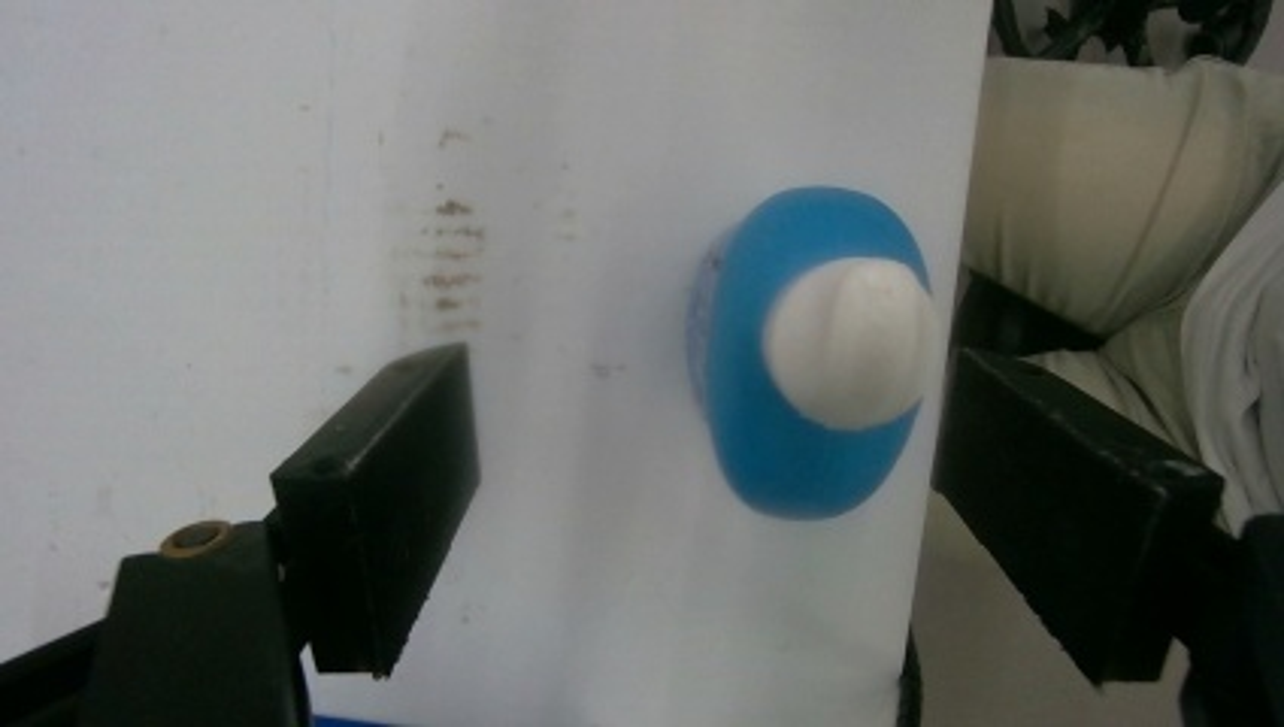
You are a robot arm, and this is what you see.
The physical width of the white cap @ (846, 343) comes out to 3.1 cm.
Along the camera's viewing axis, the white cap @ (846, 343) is 11.8 cm out.
